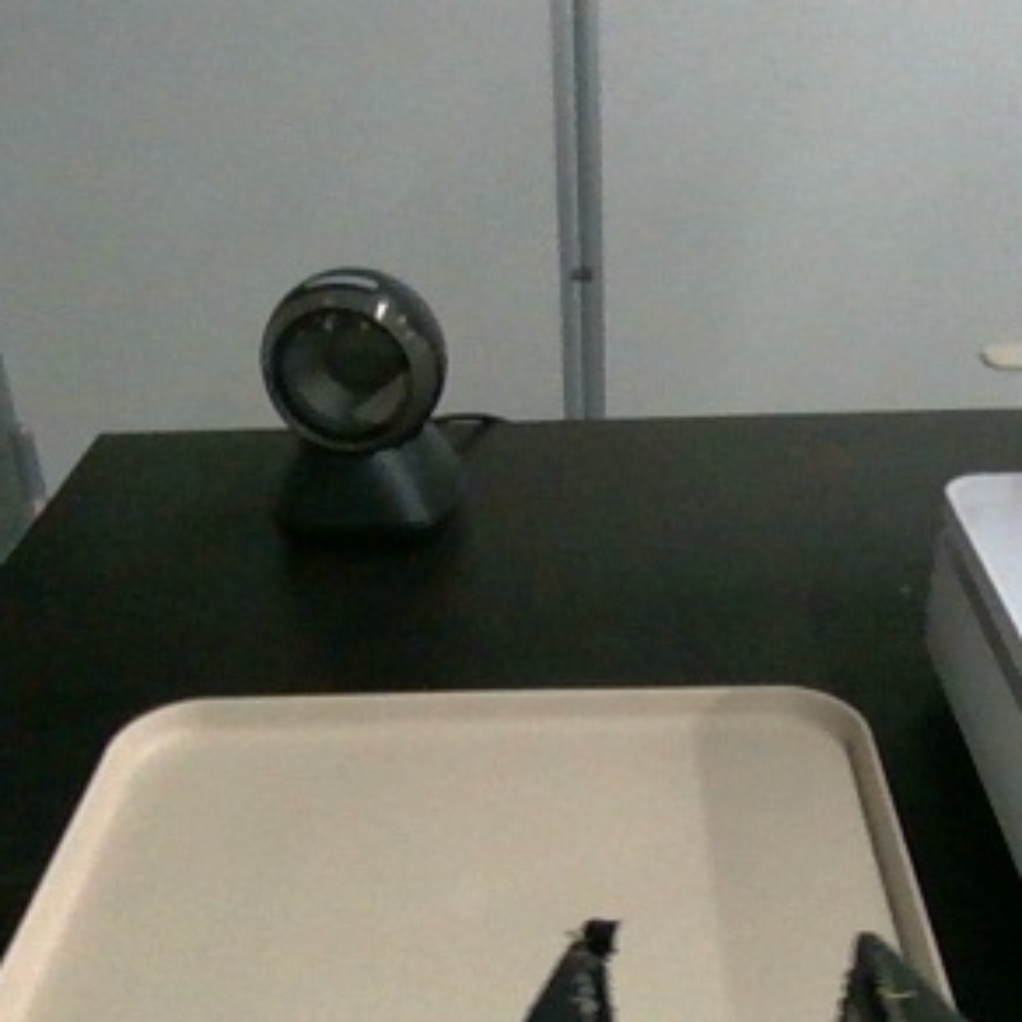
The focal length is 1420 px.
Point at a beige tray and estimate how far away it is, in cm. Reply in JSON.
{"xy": [302, 915], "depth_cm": 48.7}
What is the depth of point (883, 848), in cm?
49.9
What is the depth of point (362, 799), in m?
0.54
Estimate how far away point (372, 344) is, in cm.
68.6
